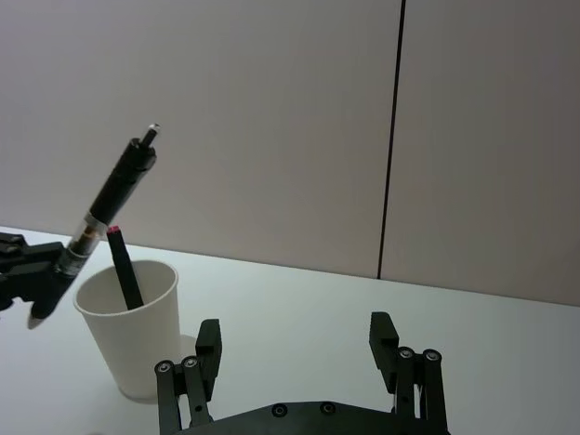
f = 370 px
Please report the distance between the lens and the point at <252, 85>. 18.3 inches.
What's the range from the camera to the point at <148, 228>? 24.2 inches.
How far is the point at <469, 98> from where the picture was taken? 15.7 inches.
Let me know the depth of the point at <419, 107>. 16.5 inches.
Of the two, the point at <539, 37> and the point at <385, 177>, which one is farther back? The point at <385, 177>.
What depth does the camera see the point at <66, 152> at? 23.5 inches.
